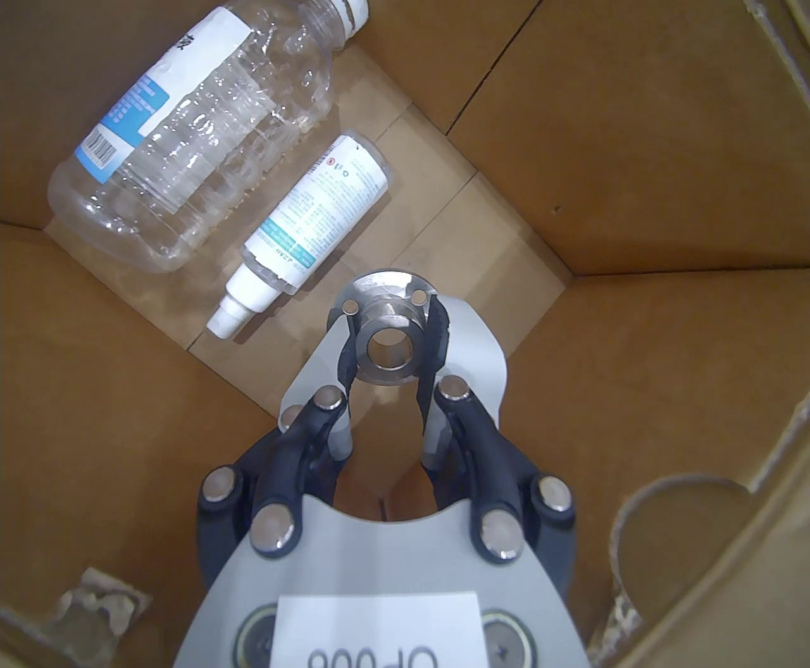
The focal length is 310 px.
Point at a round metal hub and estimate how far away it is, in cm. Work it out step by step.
Position in the image: (392, 300)
Edges: (365, 380), (390, 269)
Size in the image = sqrt((390 - 365)^2 + (380 - 269)^2) = 114 px
Real size: about 4.7 cm
Distance from the camera = focal length * real size / size in the image = 310 * 4.7 / 114 = 12.8 cm
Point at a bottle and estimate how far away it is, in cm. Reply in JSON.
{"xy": [235, 93], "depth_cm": 13.2}
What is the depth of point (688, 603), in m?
0.075
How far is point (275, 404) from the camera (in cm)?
21.0
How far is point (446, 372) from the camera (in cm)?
9.2
